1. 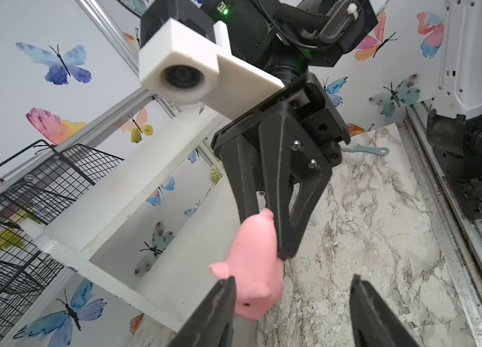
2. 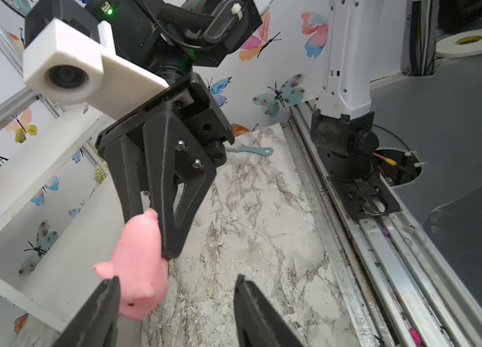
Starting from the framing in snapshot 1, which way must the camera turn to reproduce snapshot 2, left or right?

Right.

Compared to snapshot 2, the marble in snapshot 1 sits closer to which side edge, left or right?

Right.

